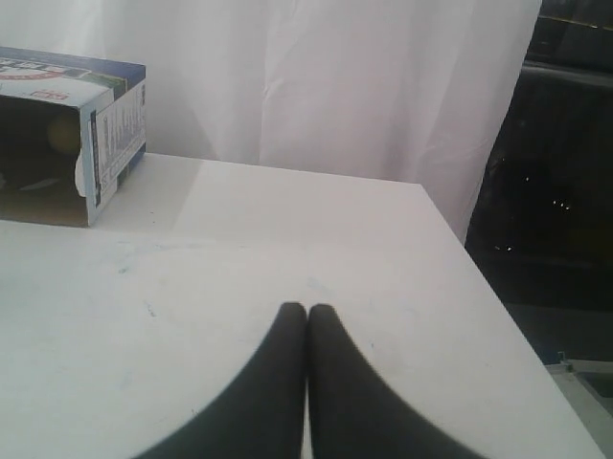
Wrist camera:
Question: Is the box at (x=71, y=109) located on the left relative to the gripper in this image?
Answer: yes

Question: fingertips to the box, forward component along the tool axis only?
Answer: 36.9 centimetres

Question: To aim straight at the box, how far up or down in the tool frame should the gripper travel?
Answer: up by 0.2 centimetres

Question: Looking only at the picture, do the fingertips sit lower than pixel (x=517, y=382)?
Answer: no

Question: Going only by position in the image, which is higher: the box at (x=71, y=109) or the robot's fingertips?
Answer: the box at (x=71, y=109)

